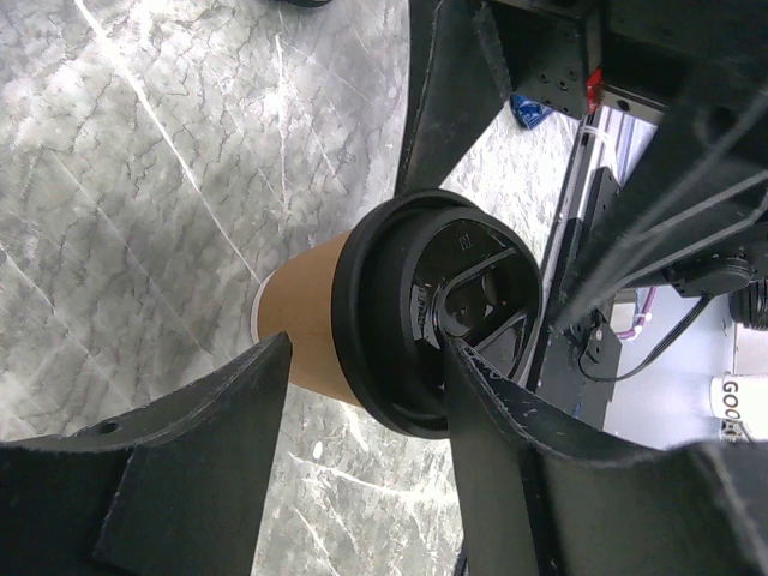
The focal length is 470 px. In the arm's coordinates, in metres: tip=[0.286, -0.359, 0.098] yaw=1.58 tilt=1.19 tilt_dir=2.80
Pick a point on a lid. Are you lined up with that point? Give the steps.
Lid: pixel (395, 276)
Where the gripper would land if it went straight down: (363, 346)
Gap right in the picture ≈ -0.002 m
Gap up in the picture ≈ 0.019 m
Picture right, in the arm's axes = (cos(yaw), sin(yaw)) = (cos(1.58), sin(1.58)) = (-0.009, 1.000)
Picture up, in the arm's axes = (-sin(yaw), cos(yaw)) = (-1.000, -0.009)
Move = gap right · picture right + gap up · picture up = -0.002 · (-0.009, 1.000) + 0.019 · (-1.000, -0.009) = (-0.019, -0.002) m
New position = tip + move = (0.286, -0.359) + (-0.019, -0.002) = (0.267, -0.361) m
Length of the move = √((-0.019)² + (-0.002)²) = 0.019 m
Lined up (within 0.02 m)? 0.019 < 0.02, so yes
